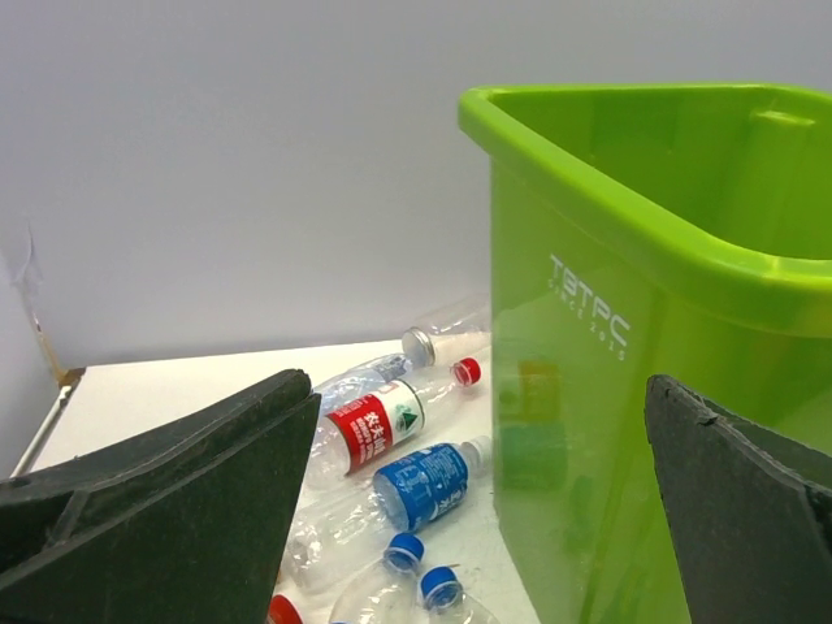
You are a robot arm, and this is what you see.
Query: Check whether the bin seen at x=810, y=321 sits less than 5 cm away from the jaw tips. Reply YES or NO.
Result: NO
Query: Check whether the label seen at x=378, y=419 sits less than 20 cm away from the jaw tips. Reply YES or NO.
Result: NO
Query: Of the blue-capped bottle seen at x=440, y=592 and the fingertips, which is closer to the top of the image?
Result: the fingertips
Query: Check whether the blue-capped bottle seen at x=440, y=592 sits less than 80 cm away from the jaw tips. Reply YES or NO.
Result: YES
